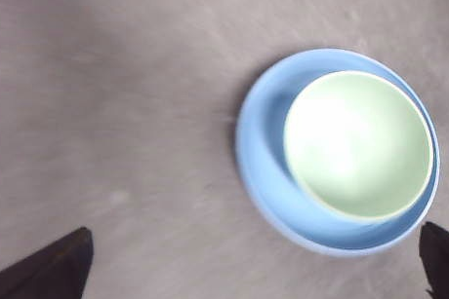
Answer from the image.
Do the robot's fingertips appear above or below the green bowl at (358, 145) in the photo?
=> Below
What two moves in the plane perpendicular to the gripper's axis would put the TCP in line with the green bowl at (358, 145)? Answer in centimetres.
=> Right: 10.0 centimeters; down: 9.9 centimeters
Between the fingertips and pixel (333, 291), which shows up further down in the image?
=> Pixel (333, 291)
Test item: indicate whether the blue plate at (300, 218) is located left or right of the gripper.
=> Right
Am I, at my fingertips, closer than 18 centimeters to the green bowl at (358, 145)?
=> No
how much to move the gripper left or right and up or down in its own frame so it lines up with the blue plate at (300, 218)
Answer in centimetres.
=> Right: 3.8 centimeters; down: 15.0 centimeters
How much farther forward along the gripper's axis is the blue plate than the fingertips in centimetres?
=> 25.3 centimeters
